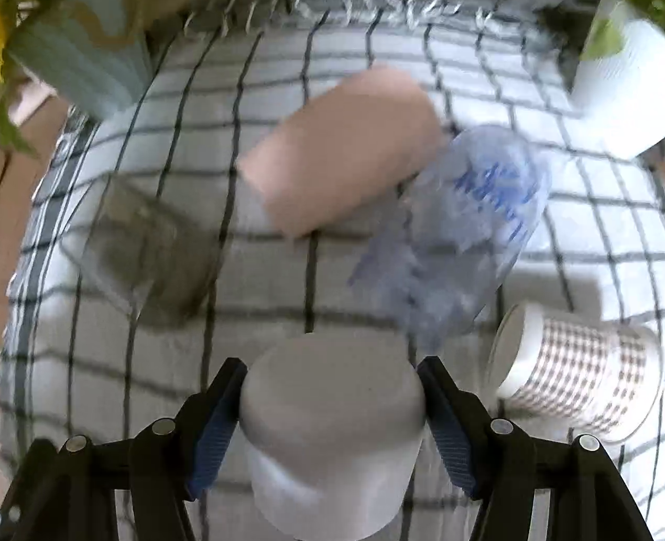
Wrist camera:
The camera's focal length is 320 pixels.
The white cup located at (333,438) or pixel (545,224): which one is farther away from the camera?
Pixel (545,224).
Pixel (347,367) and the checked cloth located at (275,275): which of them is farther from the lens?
The checked cloth located at (275,275).
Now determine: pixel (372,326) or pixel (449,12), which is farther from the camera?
Pixel (449,12).
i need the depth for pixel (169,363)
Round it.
Around 18 centimeters.
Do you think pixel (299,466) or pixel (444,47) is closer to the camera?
Pixel (299,466).
